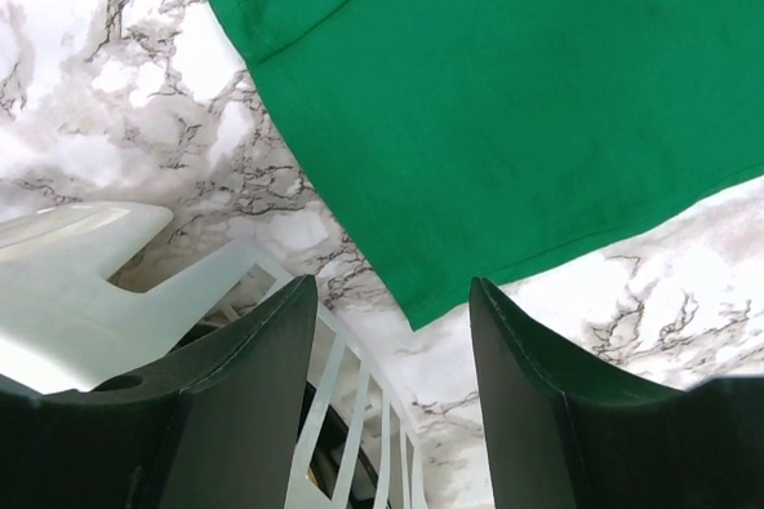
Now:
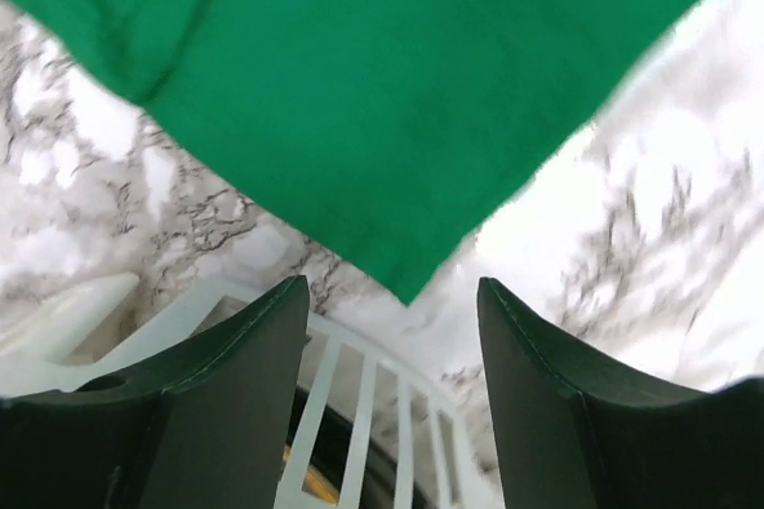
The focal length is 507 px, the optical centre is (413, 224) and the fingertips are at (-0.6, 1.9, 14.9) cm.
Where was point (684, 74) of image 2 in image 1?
[727, 220]
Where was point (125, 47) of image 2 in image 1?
[262, 9]
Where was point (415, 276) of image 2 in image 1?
[432, 308]
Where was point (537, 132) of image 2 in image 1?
[592, 223]
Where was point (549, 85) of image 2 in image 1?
[619, 189]
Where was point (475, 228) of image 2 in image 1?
[503, 284]
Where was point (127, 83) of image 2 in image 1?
[249, 41]
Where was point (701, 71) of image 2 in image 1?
[741, 223]
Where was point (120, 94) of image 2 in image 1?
[236, 48]
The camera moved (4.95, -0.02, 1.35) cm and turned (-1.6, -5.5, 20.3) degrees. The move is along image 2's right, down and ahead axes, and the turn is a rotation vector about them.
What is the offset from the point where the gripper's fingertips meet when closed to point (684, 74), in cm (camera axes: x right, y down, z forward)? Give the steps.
Same point in image 1: (727, 220)
Lens distortion: small
With the camera's turn undone = (727, 220) rotated by (1.6, 5.5, -20.3) degrees = (774, 80)
Shift in x = 774 - 684 = 90 px
Pixels from centre = 774 - 413 = 361 px
Depth = (focal length · move right - pixels from centre · move ahead) / shift = (507 · 4.95 - 361 · 1.35) / 90 = (2509.65 - 487.35) / 90 = 2022.3 / 90 = 22.5 cm
Right of the camera = (x - centre x) · depth / focal length = (684 - 413) · 22.5 / 507 = 12.0 cm
Down from the camera = (y - centre y) · depth / focal length = (74 - 224) · 22.5 / 507 = -6.7 cm
Offset = (right, down, depth) - fingertips = (12.0, -6.7, 22.5) - (-0.6, 1.9, 14.9) = (12.6, -8.6, 7.6) cm
Between the fingers? no
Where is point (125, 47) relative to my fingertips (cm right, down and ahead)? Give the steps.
Same point in image 1: (262, 9)
Lens distortion: small
With the camera's turn undone = (262, 9) rotated by (1.6, 5.5, -20.3) degrees = (246, 56)
Shift in x = 246 - 125 = 121 px
Pixels from centre = 246 - 413 = -167 px
Depth = (focal length · move right - pixels from centre · move ahead) / shift = (507 · 4.95 - (-167) · 1.35) / 121 = (2509.65 - (-225.45)) / 121 = 2735.1 / 121 = 22.6 cm
Right of the camera ≈ -13.0 cm
Down from the camera ≈ -8.0 cm
Offset = (right, down, depth) - fingertips = (-13.0, -8.0, 22.6) - (-0.6, 1.9, 14.9) = (-12.4, -9.9, 7.7) cm
Between the fingers? no
